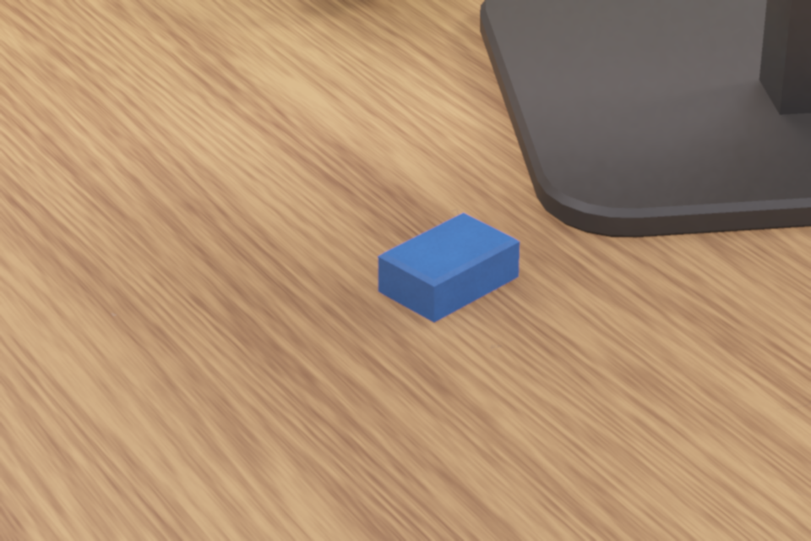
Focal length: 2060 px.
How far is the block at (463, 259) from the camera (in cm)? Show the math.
Actual size: about 3.8 cm
Opposite edges: (389, 297), (510, 236)
Size in pixels = sqrt((510 - 389)^2 + (297 - 236)^2) = 136 px
Depth = focal length * actual size / size in pixels = 2060 * 3.8 / 136 = 57.6 cm
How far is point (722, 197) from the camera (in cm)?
60.8
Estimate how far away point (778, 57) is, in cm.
65.0
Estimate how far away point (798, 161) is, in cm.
62.7
